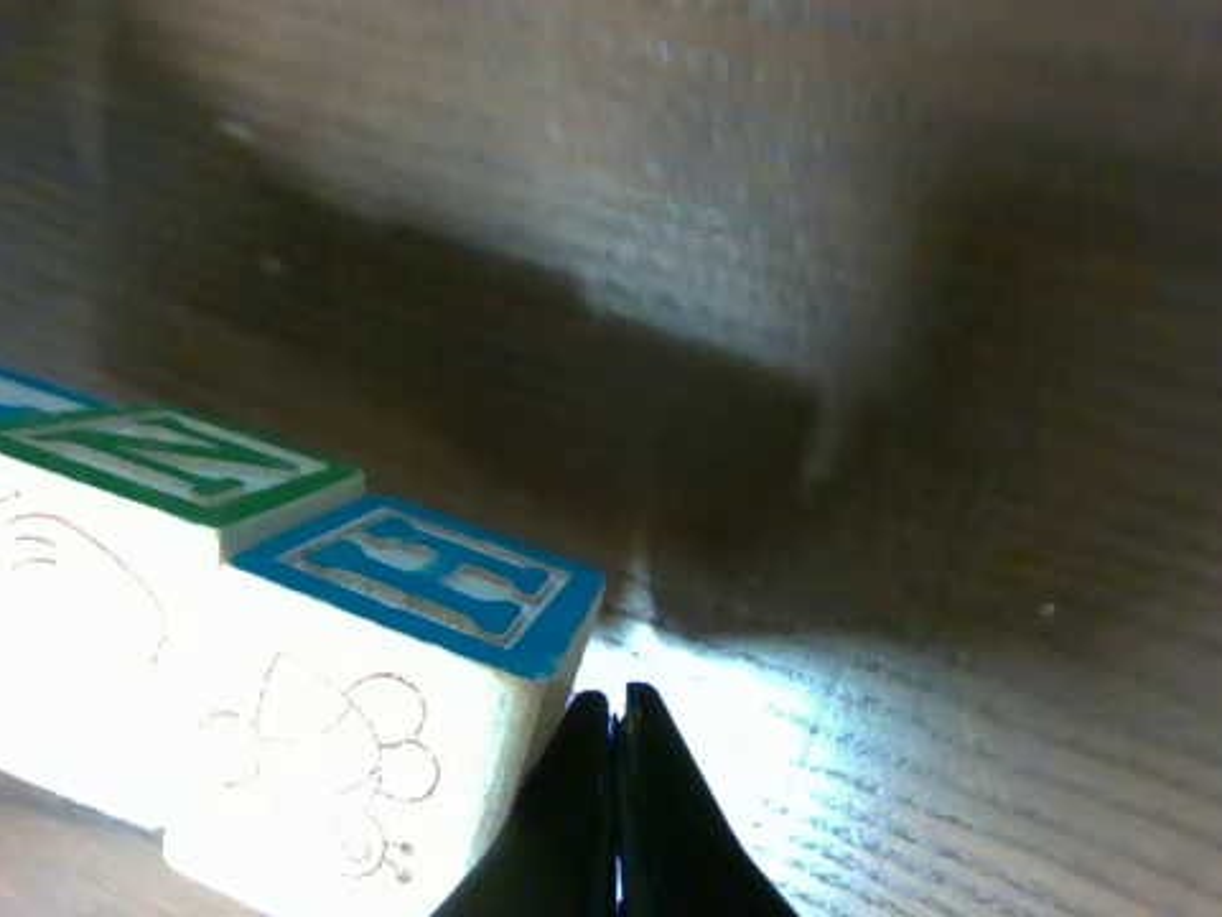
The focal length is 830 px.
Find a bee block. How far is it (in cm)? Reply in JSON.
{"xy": [110, 497], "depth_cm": 7.2}
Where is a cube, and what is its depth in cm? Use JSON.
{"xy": [398, 625], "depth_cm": 6.9}
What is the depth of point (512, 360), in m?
0.103
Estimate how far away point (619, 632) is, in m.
0.109
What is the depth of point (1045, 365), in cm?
8.5
